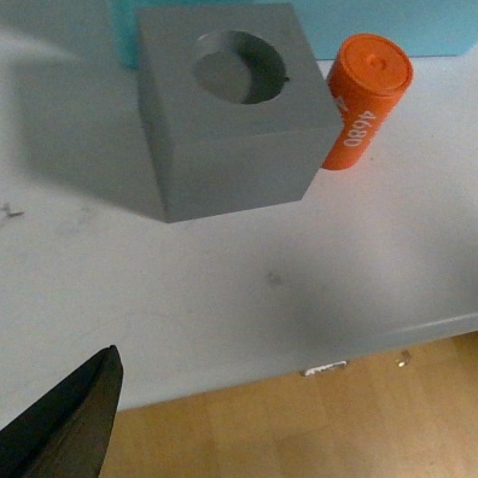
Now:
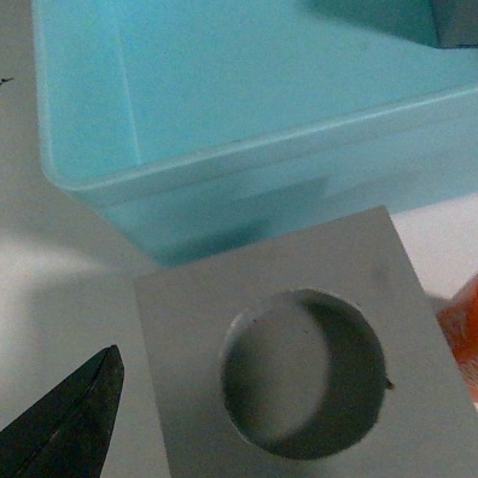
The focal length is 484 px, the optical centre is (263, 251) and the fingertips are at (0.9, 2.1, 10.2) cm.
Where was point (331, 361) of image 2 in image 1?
[252, 80]
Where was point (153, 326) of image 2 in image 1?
[150, 34]
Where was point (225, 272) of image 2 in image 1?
[195, 17]
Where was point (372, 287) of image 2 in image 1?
[280, 37]
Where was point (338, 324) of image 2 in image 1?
[258, 60]
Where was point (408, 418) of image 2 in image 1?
[295, 94]
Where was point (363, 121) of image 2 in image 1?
out of view
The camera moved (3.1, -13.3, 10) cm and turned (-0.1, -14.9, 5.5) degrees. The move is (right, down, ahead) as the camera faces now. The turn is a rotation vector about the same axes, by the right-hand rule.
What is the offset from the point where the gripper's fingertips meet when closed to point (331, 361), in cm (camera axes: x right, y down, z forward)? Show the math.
Same point in image 1: (252, 80)
Lens distortion: small
Without the rotation = (252, 80) rotated by (0.1, 14.9, -5.5) degrees = (363, 71)
Shift in y = 71 - 361 = -290 px
Pixels from centre = 71 - 251 = -180 px
Depth = (focal length × move down - pixels from centre × move ahead) / shift = (484 × (-13.3) - (-180) × 10) / (-290) = (-6437.2 - (-1800)) / (-290) = -4637.2 / (-290) = 16.0 cm
Right of the camera = (x - centre x) × depth / focal length = (331 - 263) × 16.0 / 484 = 2.2 cm
Down from the camera = (y - centre y) × depth / focal length = (361 - 251) × 16.0 / 484 = 3.6 cm
From the fingertips = (right, down, depth) - fingertips = (2.2, 3.6, 16.0) - (0.9, 2.1, 10.2) = (1.3, 1.5, 5.8) cm
Between the fingers? no
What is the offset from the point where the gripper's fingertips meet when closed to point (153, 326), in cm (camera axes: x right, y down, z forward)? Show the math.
Same point in image 1: (150, 34)
Lens distortion: small
Without the rotation = (150, 34) rotated by (0.1, 14.9, -5.5) degrees = (258, 45)
Shift in y = 45 - 326 = -281 px
Pixels from centre = 45 - 251 = -206 px
Depth = (focal length × move down - pixels from centre × move ahead) / shift = (484 × (-13.3) - (-206) × 10) / (-281) = (-6437.2 - (-2060)) / (-281) = -4377.2 / (-281) = 15.6 cm
Right of the camera = (x - centre x) × depth / focal length = (153 - 263) × 15.6 / 484 = -3.5 cm
Down from the camera = (y - centre y) × depth / focal length = (326 - 251) × 15.6 / 484 = 2.4 cm
From the fingertips = (right, down, depth) - fingertips = (-3.5, 2.4, 15.6) - (0.9, 2.1, 10.2) = (-4.4, 0.3, 5.4) cm
Between the fingers? no
